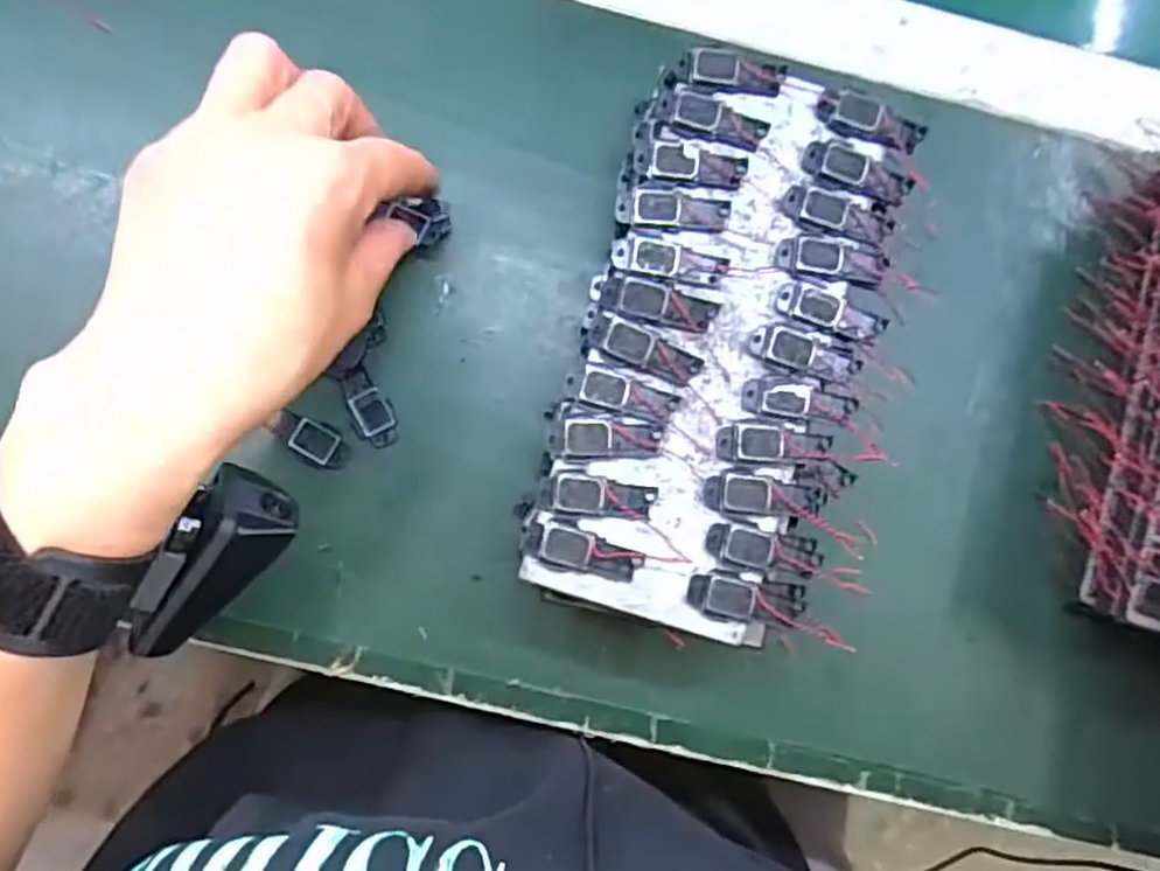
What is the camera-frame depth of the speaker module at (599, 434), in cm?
28.2
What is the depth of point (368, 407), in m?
0.332
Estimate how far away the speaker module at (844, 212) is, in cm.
29.4
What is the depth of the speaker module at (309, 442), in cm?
33.3
